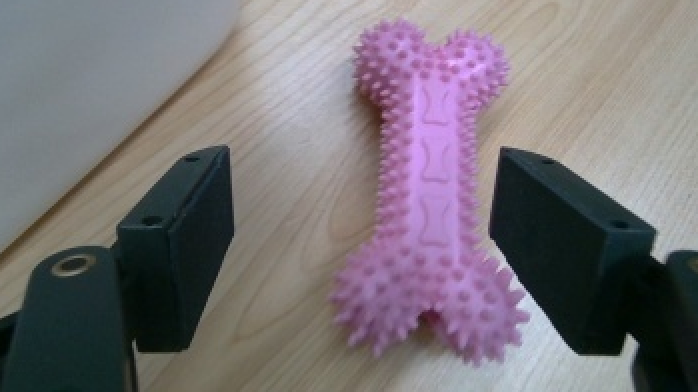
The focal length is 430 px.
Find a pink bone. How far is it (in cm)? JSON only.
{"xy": [431, 203], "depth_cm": 13.4}
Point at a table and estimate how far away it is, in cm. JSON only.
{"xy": [637, 63], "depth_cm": 19.3}
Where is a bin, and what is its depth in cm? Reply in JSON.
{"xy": [49, 63], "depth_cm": 10.6}
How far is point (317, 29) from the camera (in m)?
0.191
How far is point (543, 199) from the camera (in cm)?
8.3
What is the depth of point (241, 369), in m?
0.137
